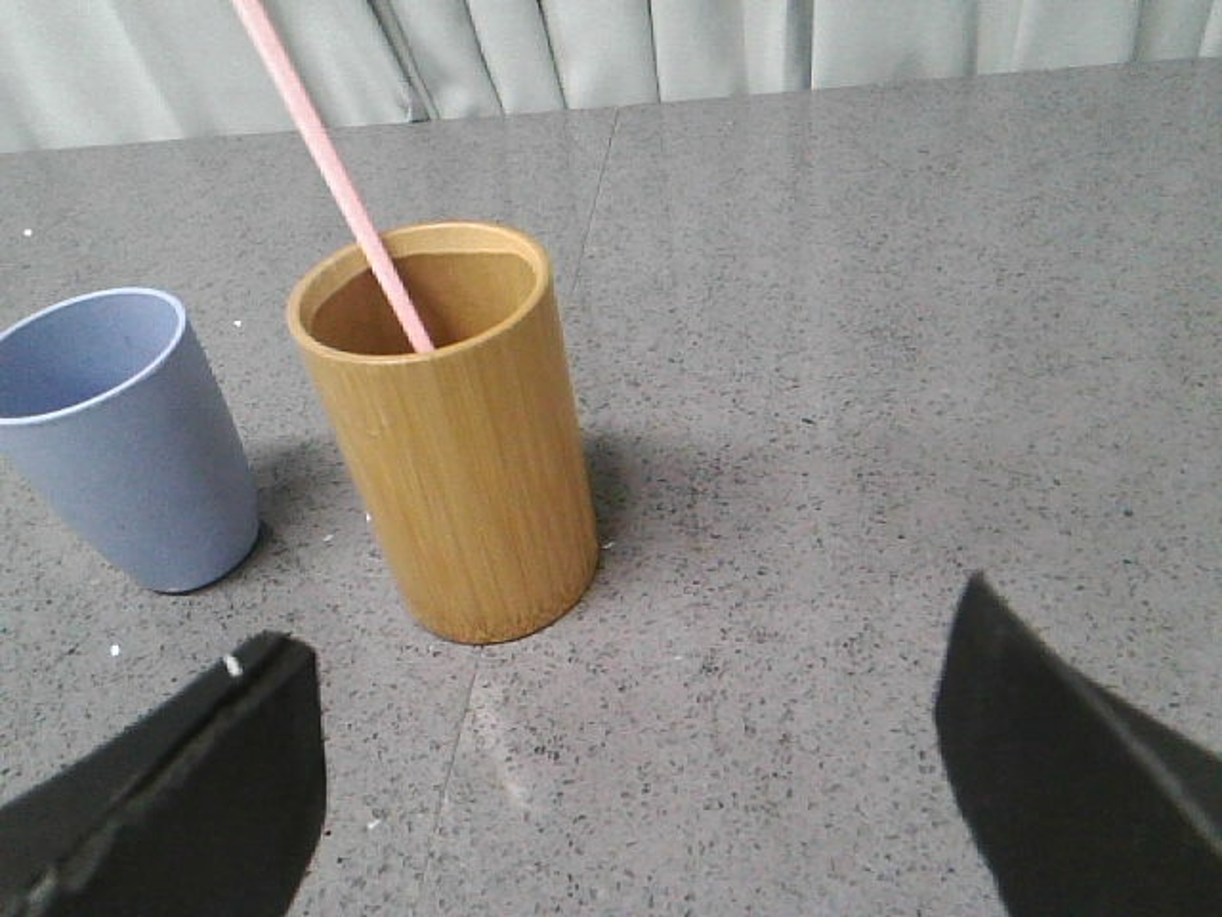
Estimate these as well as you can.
**Question:** Which should a helper touch first if told to work through the objects from right to left in this photo, the tan bamboo cylinder @ (x=461, y=438) or the blue cup?
**Answer:** the tan bamboo cylinder

**Question:** Which has fewer pixel columns between it and the image's right edge: the tan bamboo cylinder @ (x=461, y=438) or the blue cup?
**Answer:** the tan bamboo cylinder

